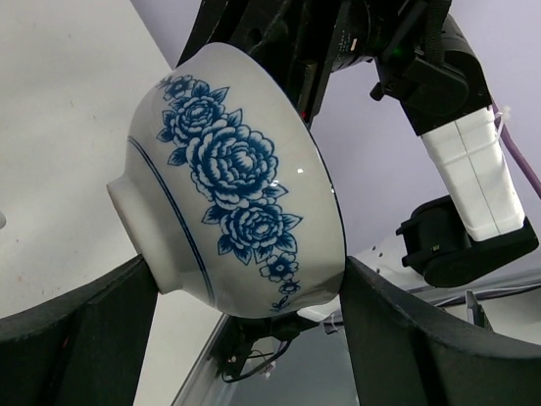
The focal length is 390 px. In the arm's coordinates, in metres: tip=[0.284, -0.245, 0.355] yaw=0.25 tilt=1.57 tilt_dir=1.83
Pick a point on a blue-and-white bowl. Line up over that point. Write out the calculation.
Blue-and-white bowl: at (238, 195)
Going straight down, the gripper lands at: (249, 261)
Offset right in the picture ≈ -0.034 m
Offset up in the picture ≈ -0.003 m
Picture right, in the arm's axes = (cos(yaw), sin(yaw)) = (cos(0.25), sin(0.25)) = (0.969, 0.247)
Picture up, in the arm's axes = (-sin(yaw), cos(yaw)) = (-0.247, 0.969)
Move = offset right · picture right + offset up · picture up = -0.034 · (0.969, 0.247) + (-0.003) · (-0.247, 0.969) = (-0.032, -0.011) m
Target = tip + move = (0.284, -0.245) + (-0.032, -0.011) = (0.252, -0.256) m
Distance to move = √((-0.032)² + (-0.011)²) = 0.034 m
Lined up before the move (within 0.02 m)? 0.034 ≥ 0.02, so no
